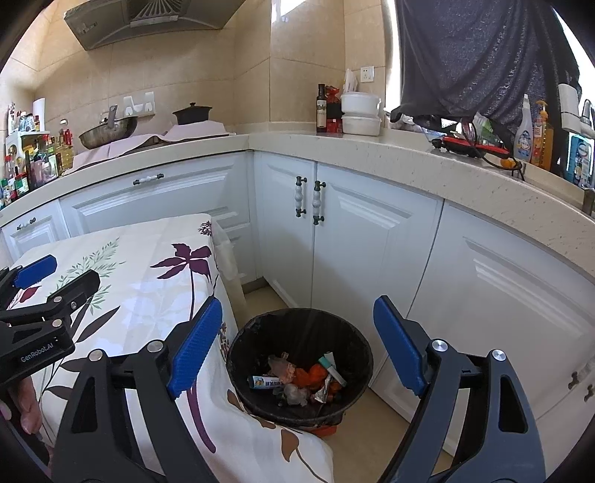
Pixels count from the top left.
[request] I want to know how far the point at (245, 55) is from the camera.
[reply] approximately 917 millimetres
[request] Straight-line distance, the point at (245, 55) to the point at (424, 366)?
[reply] approximately 1386 millimetres
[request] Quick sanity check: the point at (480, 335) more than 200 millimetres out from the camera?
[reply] yep
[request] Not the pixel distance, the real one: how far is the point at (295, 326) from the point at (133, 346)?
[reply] approximately 365 millimetres
